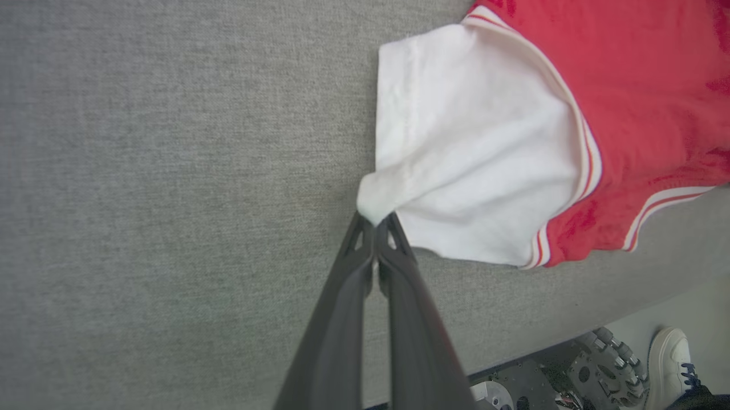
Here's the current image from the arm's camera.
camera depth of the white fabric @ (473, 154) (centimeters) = 11.5
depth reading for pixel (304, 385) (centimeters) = 5.0
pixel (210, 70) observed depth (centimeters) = 11.2
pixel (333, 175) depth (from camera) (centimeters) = 12.7
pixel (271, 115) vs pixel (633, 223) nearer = pixel (271, 115)
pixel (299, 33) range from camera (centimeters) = 12.2
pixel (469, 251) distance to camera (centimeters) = 13.9
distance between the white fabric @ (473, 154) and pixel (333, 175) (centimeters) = 6.1
